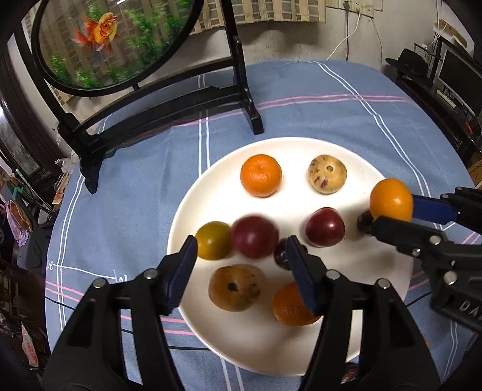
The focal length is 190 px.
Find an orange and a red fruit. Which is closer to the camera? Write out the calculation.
Orange: at (261, 173), depth ≈ 18.8 cm
Red fruit: at (255, 236), depth ≈ 14.1 cm
Comparison: 14.1 < 18.8
Closer to the camera: red fruit
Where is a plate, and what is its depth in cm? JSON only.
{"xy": [250, 338], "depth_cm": 13.0}
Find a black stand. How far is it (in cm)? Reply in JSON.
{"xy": [92, 149], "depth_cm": 29.1}
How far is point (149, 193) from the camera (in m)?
0.246
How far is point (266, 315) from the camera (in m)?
0.145
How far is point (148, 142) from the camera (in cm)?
31.2
